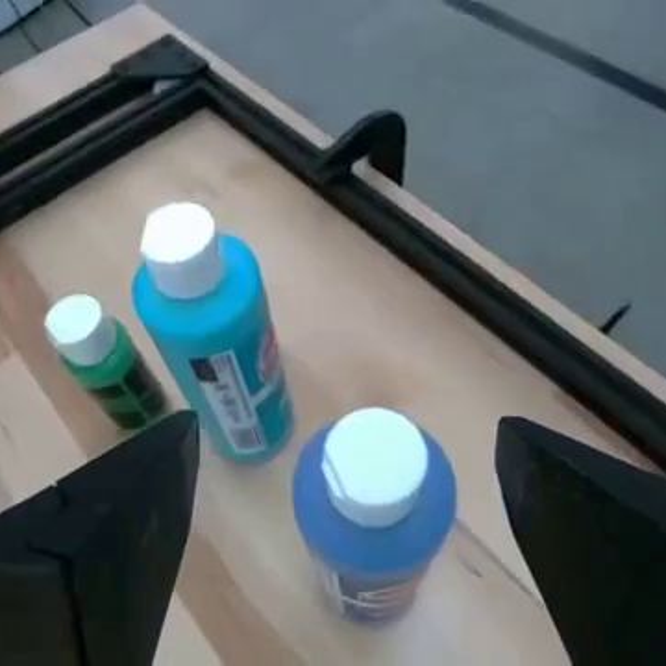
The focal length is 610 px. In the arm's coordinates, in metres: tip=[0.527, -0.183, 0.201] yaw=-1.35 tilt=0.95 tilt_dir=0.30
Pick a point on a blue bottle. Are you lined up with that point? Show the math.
Blue bottle: at (372, 515)
Going straight down, the gripper lands at: (364, 543)
Error right in the picture ≈ 0.003 m
Error up in the picture ≈ 0.003 m
Picture right, in the arm's axes = (cos(yaw), sin(yaw)) = (cos(-1.35), sin(-1.35)) = (0.219, -0.976)
Picture up, in the arm's axes = (-sin(yaw), cos(yaw)) = (0.976, 0.219)
Move = error right × picture right + error up × picture up = 0.003 × (0.219, -0.976) + 0.003 × (0.976, 0.219) = (0.004, -0.002) m
Goal = tip + move = (0.527, -0.183) + (0.004, -0.002) = (0.531, -0.185) m
Length of the move = √(0.004² + (-0.002)²) = 0.004 m
Lined up (within 0.02 m)? 0.004 < 0.02, so yes
